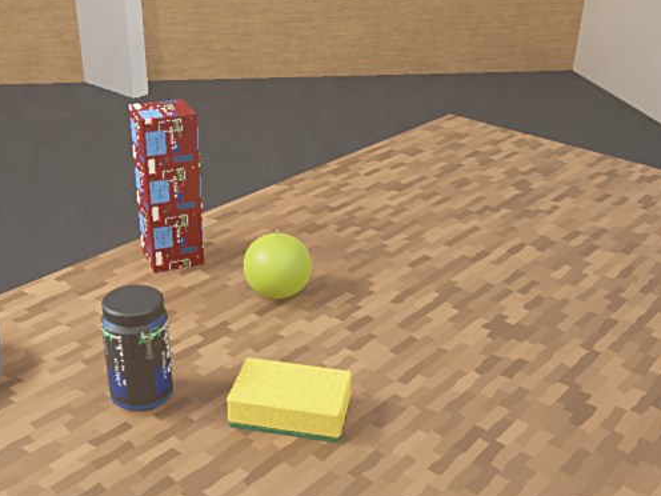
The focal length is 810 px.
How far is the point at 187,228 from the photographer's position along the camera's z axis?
104.2cm

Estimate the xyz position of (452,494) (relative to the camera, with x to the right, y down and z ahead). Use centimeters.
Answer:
(10.7, 21.7, 71.4)

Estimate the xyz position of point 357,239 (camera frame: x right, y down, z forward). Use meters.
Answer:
(0.039, -0.012, 1.156)

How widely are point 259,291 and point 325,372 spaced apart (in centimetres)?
20.3

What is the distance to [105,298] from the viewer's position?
30.31 inches

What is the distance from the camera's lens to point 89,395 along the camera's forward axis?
821 millimetres

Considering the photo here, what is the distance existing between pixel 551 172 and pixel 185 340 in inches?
30.20

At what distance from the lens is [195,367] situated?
2.854 ft

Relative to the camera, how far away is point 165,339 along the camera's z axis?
78.2 cm

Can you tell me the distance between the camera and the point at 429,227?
119.8 cm

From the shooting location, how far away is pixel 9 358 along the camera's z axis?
34.42 inches

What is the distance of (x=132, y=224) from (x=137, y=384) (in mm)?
2003

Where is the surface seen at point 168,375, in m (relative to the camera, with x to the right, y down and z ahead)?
(-0.161, 0.126, 0.801)

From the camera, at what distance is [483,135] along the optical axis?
1.568 m

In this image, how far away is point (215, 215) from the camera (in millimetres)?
1213
